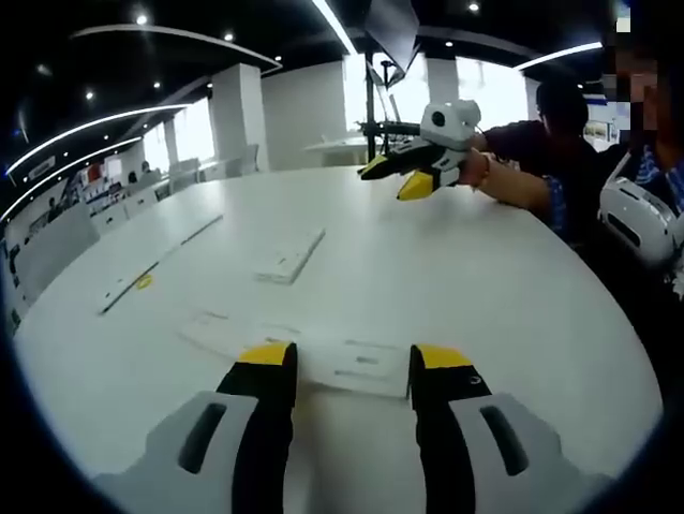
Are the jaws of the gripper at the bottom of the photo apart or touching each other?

Apart

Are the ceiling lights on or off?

They are on.

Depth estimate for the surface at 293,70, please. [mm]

3737 mm or so.

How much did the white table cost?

I can't tell the table's price from this photo.

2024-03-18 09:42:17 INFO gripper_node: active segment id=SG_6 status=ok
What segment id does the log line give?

The log line gives the segment id as SG_6.

